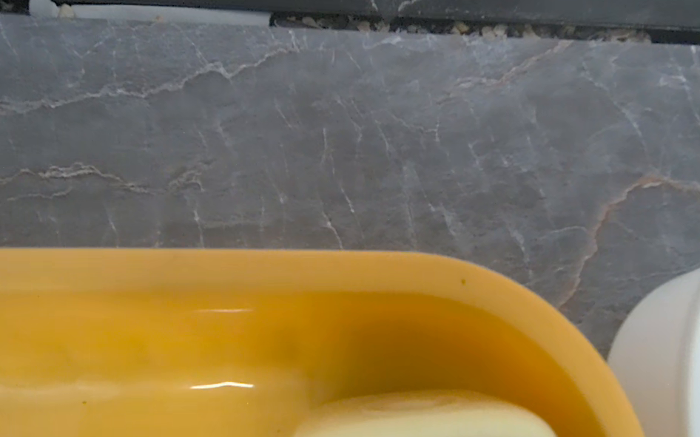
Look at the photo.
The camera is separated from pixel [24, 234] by 17.3 centimeters.
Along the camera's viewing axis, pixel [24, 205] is 17.6 centimeters out.
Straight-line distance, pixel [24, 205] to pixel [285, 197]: 8.4 centimeters.
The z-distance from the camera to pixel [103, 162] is 18.0 centimeters.
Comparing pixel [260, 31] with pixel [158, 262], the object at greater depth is pixel [260, 31].
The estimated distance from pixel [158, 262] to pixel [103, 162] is 9.7 centimeters.
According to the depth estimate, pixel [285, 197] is 17.8 centimeters from the camera.
